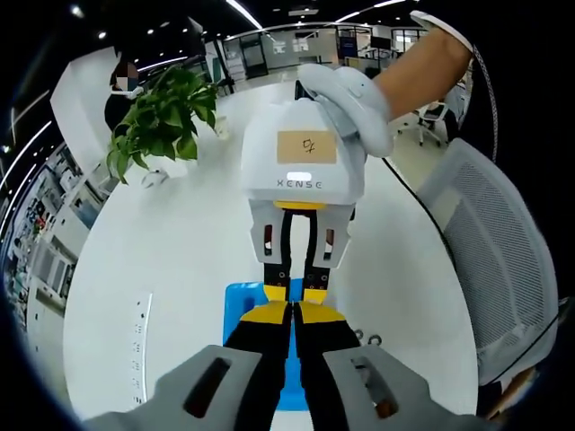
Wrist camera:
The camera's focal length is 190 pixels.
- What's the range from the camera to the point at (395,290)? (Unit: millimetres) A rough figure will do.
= 238
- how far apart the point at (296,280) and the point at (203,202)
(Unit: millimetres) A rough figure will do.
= 322
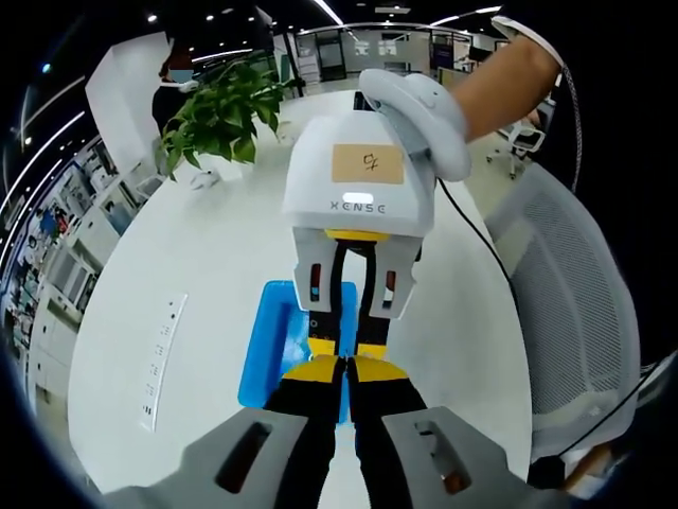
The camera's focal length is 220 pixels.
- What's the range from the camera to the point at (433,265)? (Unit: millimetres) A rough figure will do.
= 331
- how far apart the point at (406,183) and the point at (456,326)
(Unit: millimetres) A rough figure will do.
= 262
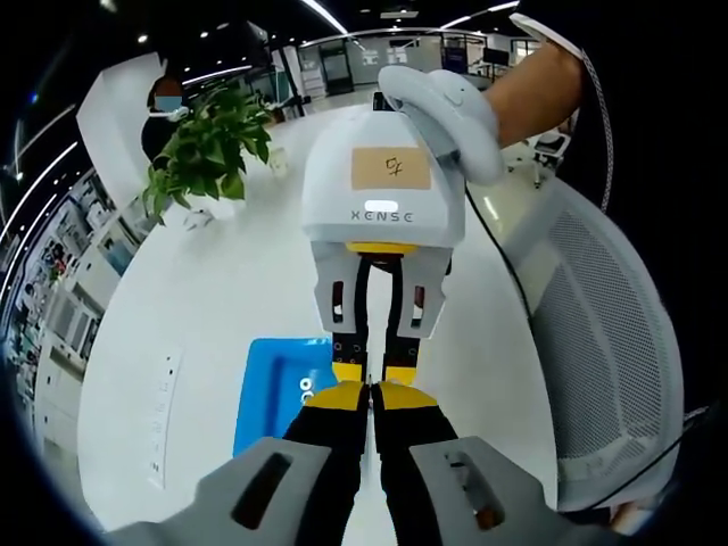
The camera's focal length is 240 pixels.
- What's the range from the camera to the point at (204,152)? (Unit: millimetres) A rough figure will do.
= 369
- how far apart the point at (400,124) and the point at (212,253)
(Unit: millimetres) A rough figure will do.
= 573
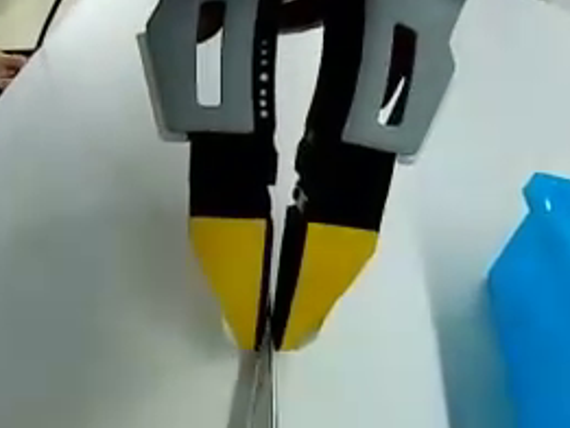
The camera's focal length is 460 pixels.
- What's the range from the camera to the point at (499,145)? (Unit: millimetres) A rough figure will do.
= 258
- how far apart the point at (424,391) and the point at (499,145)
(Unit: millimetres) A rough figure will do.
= 175
